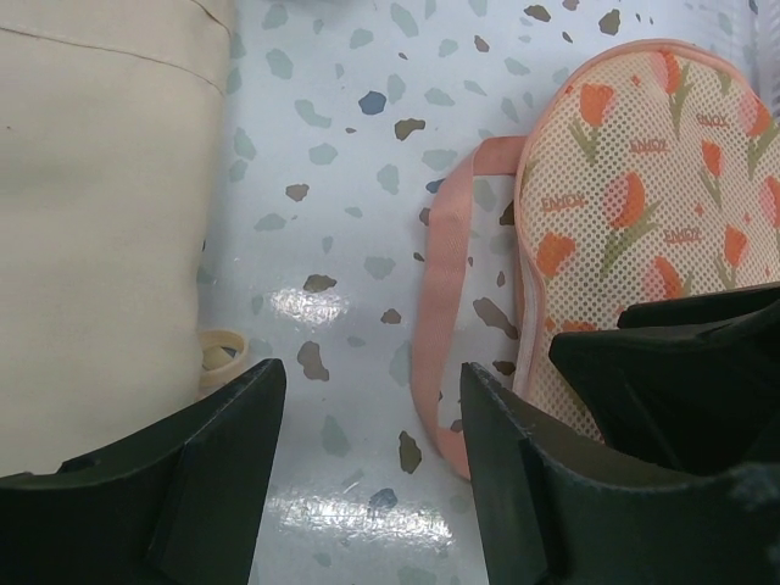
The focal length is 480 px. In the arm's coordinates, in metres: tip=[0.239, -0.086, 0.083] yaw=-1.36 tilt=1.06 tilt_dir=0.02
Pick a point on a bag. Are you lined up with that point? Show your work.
Bag: at (646, 170)
Going straight down, the gripper lands at: (326, 378)
Gap right in the picture ≈ 0.147 m
Gap up in the picture ≈ 0.103 m
Picture right, in the arm's axes = (cos(yaw), sin(yaw)) = (cos(-1.36), sin(-1.36)) = (0.209, -0.978)
Picture up, in the arm's axes = (-sin(yaw), cos(yaw)) = (0.978, 0.209)
Move = gap right × picture right + gap up × picture up = 0.147 × (0.209, -0.978) + 0.103 × (0.978, 0.209) = (0.131, -0.122) m
Goal = tip + move = (0.239, -0.086) + (0.131, -0.122) = (0.370, -0.208) m
Distance to move = √(0.131² + (-0.122)²) = 0.179 m
Lined up (within 0.02 m)? 0.179 ≥ 0.02, so no
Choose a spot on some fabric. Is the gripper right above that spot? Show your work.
Fabric: at (112, 92)
Going straight down, the gripper lands at: (326, 378)
Gap right in the picture ≈ -0.087 m
Gap up in the picture ≈ 0.095 m
Picture right, in the arm's axes = (cos(yaw), sin(yaw)) = (cos(-1.36), sin(-1.36)) = (0.209, -0.978)
Picture up, in the arm's axes = (-sin(yaw), cos(yaw)) = (0.978, 0.209)
Move = gap right × picture right + gap up × picture up = -0.087 × (0.209, -0.978) + 0.095 × (0.978, 0.209) = (0.075, 0.105) m
Goal = tip + move = (0.239, -0.086) + (0.075, 0.105) = (0.314, 0.019) m
Distance to move = √(0.075² + 0.105²) = 0.129 m
Lined up (within 0.02 m)? 0.129 ≥ 0.02, so no
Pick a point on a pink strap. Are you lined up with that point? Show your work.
Pink strap: at (496, 157)
Going straight down, the gripper lands at: (326, 378)
Gap right in the picture ≈ 0.087 m
Gap up in the picture ≈ 0.118 m
Picture right, in the arm's axes = (cos(yaw), sin(yaw)) = (cos(-1.36), sin(-1.36)) = (0.209, -0.978)
Picture up, in the arm's axes = (-sin(yaw), cos(yaw)) = (0.978, 0.209)
Move = gap right × picture right + gap up × picture up = 0.087 × (0.209, -0.978) + 0.118 × (0.978, 0.209) = (0.134, -0.060) m
Goal = tip + move = (0.239, -0.086) + (0.134, -0.060) = (0.373, -0.146) m
Distance to move = √(0.134² + (-0.060)²) = 0.147 m
Lined up (within 0.02 m)? 0.147 ≥ 0.02, so no
